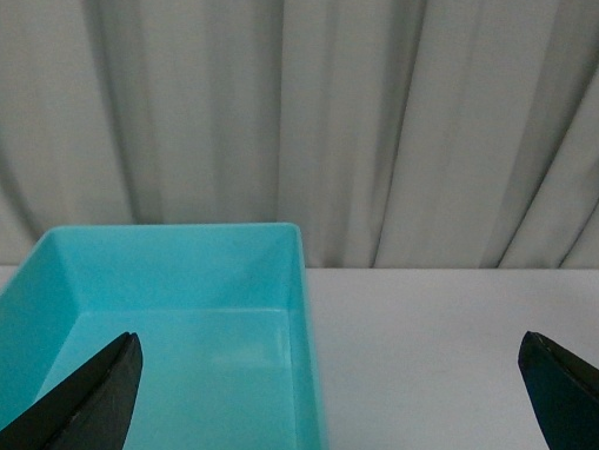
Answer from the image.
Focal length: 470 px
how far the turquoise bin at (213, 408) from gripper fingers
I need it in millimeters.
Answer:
321 mm
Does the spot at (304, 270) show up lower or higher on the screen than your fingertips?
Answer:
higher
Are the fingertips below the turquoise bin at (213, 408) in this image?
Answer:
no
